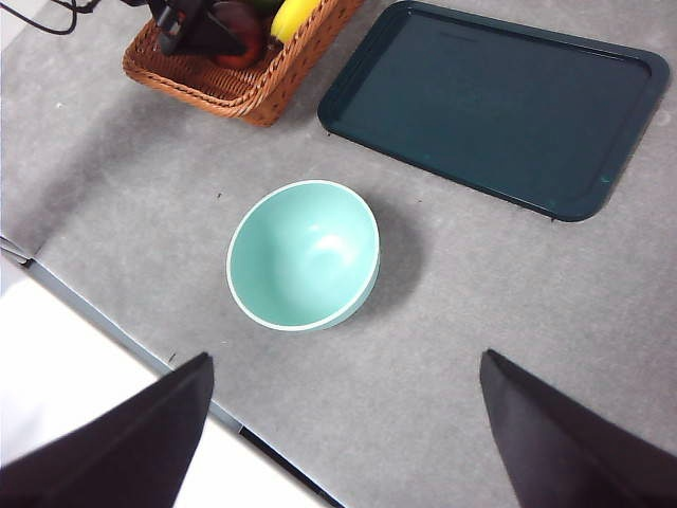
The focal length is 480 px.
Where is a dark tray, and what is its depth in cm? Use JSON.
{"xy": [530, 115], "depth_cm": 39.6}
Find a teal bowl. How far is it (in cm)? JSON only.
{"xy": [302, 261], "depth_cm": 39.3}
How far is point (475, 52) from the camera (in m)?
0.437
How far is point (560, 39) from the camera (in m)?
0.413
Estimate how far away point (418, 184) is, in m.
0.406
